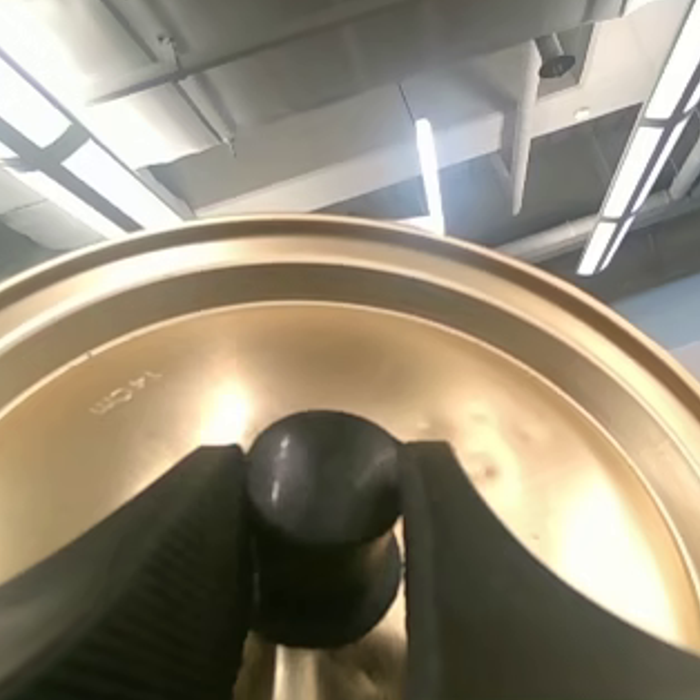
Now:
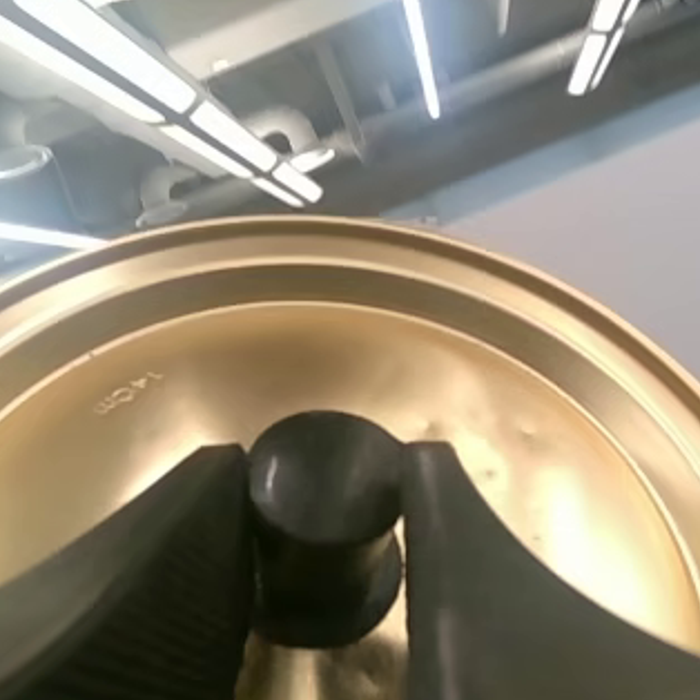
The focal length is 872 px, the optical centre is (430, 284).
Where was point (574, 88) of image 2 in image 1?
[584, 268]
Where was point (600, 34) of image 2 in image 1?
[611, 221]
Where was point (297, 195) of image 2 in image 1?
hidden
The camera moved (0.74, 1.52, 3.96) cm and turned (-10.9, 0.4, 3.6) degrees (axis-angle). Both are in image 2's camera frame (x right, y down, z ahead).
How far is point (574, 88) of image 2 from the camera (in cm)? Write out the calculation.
Same point in image 1: (584, 268)
Lens distortion: small
With the camera's turn undone = (584, 268) rotated by (10.9, -0.4, -3.6) degrees = (575, 90)
Disparity in y = 90 - 88 = 2 px, too small to triangulate
Estimated depth ≈ 409.2 cm
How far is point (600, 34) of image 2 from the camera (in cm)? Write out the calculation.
Same point in image 1: (611, 221)
Lens distortion: small
With the camera's turn undone = (611, 221) rotated by (10.9, -0.4, -3.6) degrees = (601, 39)
Disparity in y = 39 - 34 = 5 px, too small to triangulate
Estimated depth ≈ 348.8 cm
